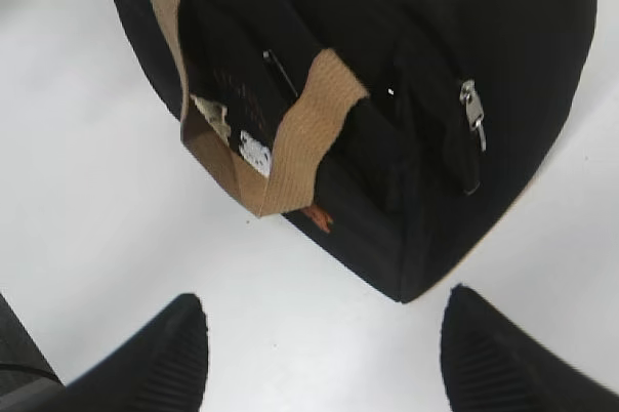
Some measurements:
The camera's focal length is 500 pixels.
1. To center the gripper on the bag at (441, 97), go left or right?
A) right B) left
A) right
2. Looking at the image, how far left or right of the fingertips is the silver zipper at (469, 97)?
A) 65 mm right B) 65 mm left
A) 65 mm right
3. Teleop check — nudging the hand 90 mm forward, would it still be short of the bag at (441, 97)?
A) No B) Yes
B) Yes
4. How far does the TCP still need to travel forward to reach the level of the silver zipper at (469, 97)?
A) 78 mm B) 121 mm
B) 121 mm
